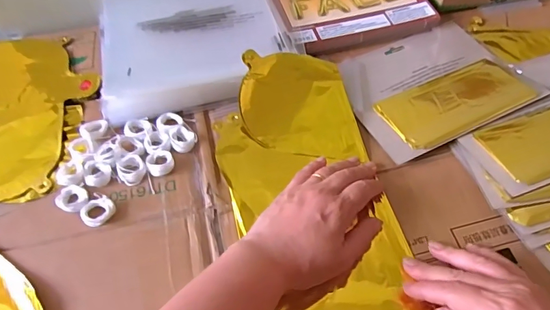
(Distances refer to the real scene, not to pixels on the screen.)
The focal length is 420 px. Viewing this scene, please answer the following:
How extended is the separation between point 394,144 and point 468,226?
0.349 ft

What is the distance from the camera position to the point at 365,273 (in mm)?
356

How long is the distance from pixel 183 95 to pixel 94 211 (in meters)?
0.15

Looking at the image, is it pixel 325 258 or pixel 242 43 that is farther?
pixel 242 43

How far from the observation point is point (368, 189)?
1.200ft

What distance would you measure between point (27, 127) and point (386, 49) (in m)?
0.43

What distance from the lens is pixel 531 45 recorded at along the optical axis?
507mm

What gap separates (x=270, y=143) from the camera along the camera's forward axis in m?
0.44

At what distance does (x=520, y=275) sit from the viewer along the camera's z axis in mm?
306

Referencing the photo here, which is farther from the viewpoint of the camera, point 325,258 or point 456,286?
point 325,258

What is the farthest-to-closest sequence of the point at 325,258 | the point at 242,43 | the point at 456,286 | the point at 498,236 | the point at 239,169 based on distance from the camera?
1. the point at 242,43
2. the point at 239,169
3. the point at 498,236
4. the point at 325,258
5. the point at 456,286

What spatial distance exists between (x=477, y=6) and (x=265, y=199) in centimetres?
39.6

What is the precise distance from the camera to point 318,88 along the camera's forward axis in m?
0.47

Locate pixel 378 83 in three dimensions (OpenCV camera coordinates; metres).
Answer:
(0.121, -0.083, 0.484)

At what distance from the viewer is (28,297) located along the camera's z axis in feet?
1.17

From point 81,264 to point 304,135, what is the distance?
0.24 meters

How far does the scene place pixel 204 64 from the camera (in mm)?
497

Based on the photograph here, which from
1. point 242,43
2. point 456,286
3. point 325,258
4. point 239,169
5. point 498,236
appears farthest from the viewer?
point 242,43

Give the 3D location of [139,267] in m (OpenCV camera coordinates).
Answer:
(-0.119, 0.099, 0.374)

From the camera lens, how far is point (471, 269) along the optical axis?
12.79 inches

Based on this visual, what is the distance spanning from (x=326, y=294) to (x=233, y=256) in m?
0.09

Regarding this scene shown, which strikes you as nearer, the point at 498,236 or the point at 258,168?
the point at 498,236

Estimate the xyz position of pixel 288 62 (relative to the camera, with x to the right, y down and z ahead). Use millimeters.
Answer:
(16, -101, 466)
